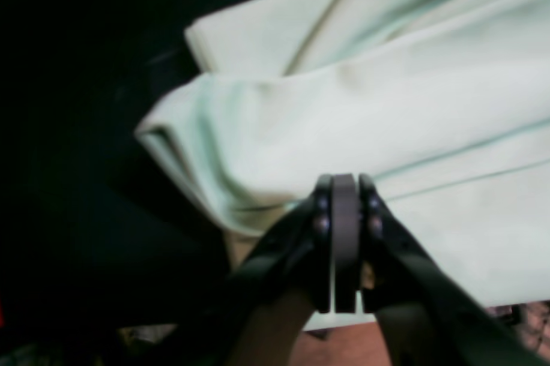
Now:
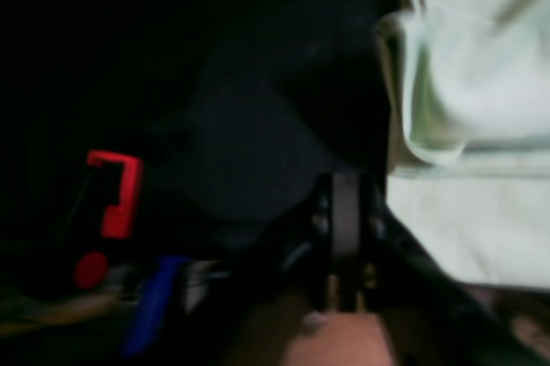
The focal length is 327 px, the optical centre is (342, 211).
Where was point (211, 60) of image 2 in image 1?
[35, 126]
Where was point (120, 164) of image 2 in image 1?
out of view
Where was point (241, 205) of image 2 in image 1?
[99, 273]
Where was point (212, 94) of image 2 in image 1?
[44, 162]
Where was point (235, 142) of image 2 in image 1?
[78, 208]
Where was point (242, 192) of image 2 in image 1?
[97, 259]
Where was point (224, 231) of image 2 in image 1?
[90, 303]
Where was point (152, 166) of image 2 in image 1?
[8, 247]
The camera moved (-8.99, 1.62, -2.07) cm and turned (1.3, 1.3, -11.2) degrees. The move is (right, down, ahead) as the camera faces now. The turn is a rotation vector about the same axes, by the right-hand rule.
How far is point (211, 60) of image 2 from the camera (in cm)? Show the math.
In image 1: (35, 126)
Lens distortion: small
Without the rotation = (35, 126) rotated by (-1.3, -1.3, 11.2) degrees = (45, 73)
Shift in x = 45 − 211 = -166 px
Pixels from centre = 45 − 342 = -297 px
Depth = (focal length × move right − pixels from centre × move ahead) / shift = (327 × (-8.99) − (-297) × (-2.07)) / (-166) = (-2939.73 − 614.79) / (-166) = -3554.52 / (-166) = 21.4 cm
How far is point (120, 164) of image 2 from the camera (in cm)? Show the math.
In image 1: out of view, so can't triangulate
Depth by eye ≈ 21.0 cm
